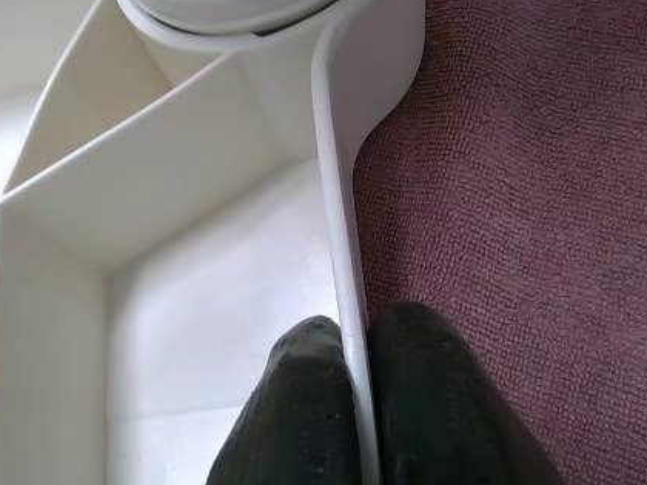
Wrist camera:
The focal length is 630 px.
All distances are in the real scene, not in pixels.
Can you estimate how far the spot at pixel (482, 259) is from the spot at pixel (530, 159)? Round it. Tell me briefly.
~0.02 m
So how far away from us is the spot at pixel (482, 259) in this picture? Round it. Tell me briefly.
Maybe 0.12 m.
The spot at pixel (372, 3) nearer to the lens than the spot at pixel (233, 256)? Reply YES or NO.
YES
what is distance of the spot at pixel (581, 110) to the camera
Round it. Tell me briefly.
Approximately 0.13 m.
